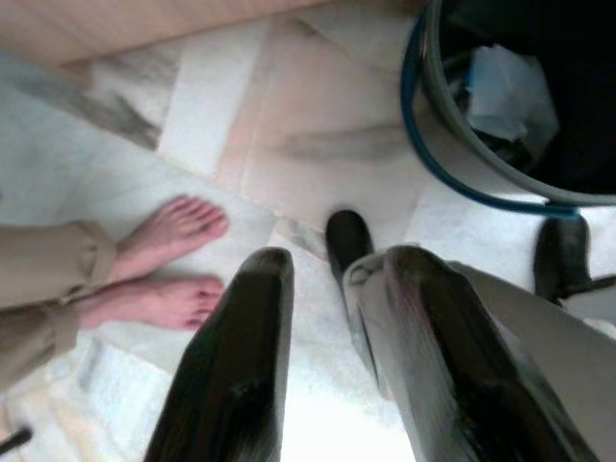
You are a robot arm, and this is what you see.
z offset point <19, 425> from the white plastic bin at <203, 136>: No white plastic bin in this image.
